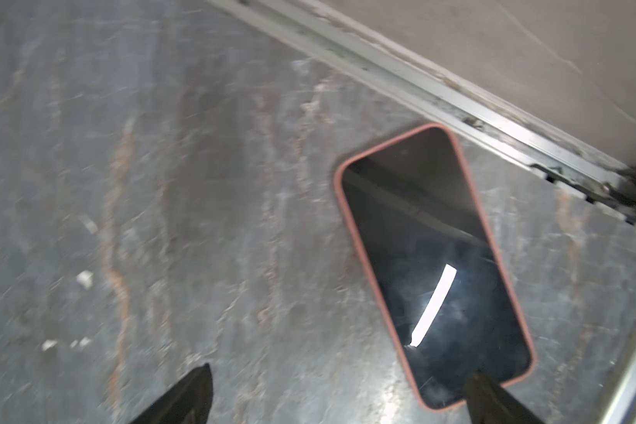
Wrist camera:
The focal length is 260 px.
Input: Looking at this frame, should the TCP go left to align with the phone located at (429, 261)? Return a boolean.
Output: false
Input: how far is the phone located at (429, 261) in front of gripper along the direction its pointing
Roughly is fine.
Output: 3 inches
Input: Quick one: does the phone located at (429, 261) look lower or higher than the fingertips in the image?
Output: higher
